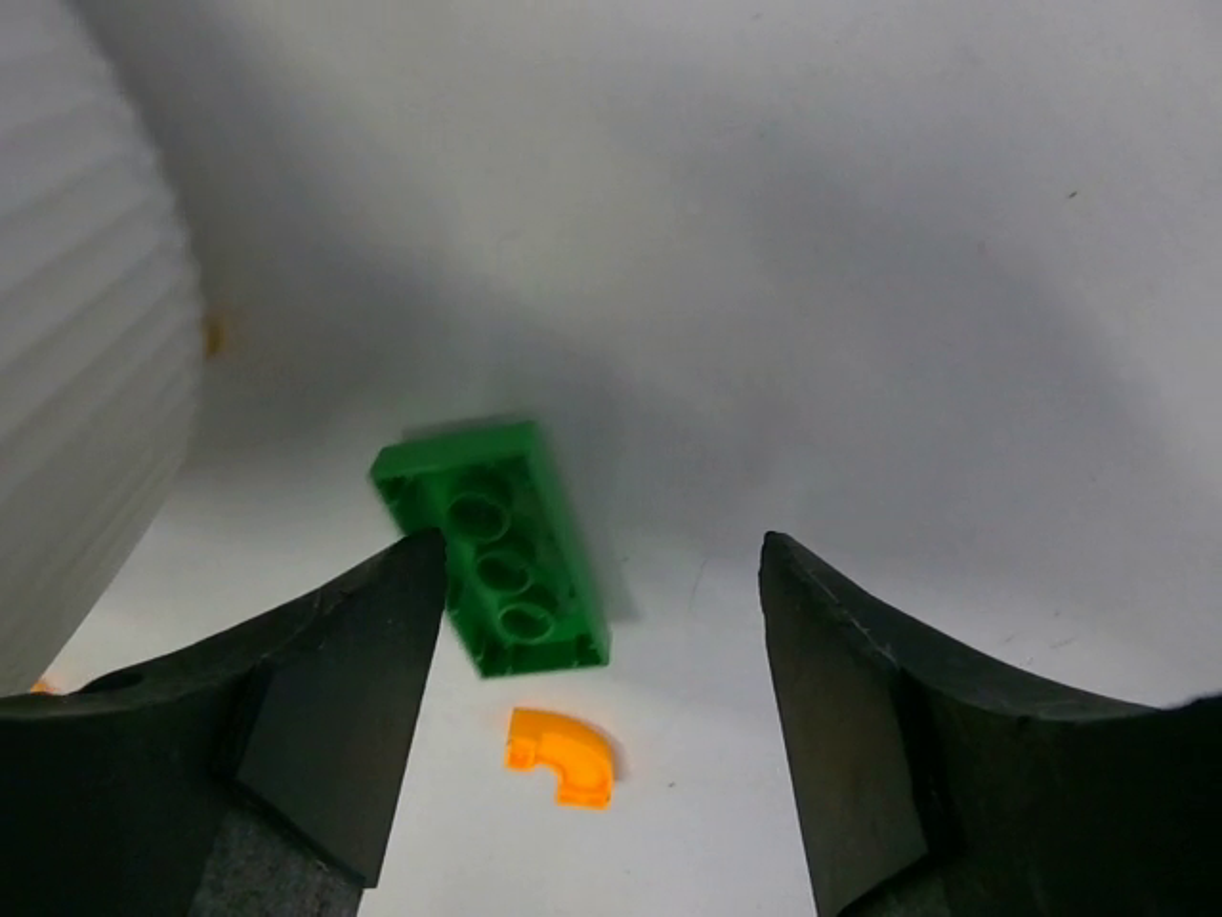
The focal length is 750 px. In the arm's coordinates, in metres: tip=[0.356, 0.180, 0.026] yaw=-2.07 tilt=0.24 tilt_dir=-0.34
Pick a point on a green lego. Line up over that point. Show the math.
Green lego: pixel (524, 610)
Going straight down, the gripper lands at: (604, 508)
Gap right in the image ≈ -0.019 m
Gap up in the image ≈ -0.026 m
Image right, in the arm's axes = (cos(yaw), sin(yaw)) = (cos(-2.07), sin(-2.07)) = (-0.479, -0.878)
Image up, in the arm's axes = (-sin(yaw), cos(yaw)) = (0.878, -0.479)
Move = gap right * image right + gap up * image up = -0.019 * (-0.479, -0.878) + (-0.026) * (0.878, -0.479) = (-0.014, 0.029) m
Goal = tip + move = (0.356, 0.180) + (-0.014, 0.029) = (0.342, 0.209) m
Length of the move = sqrt((-0.014)^2 + 0.029^2) = 0.032 m
Lined up already (within 0.02 m)? 0.032 >= 0.02, so no
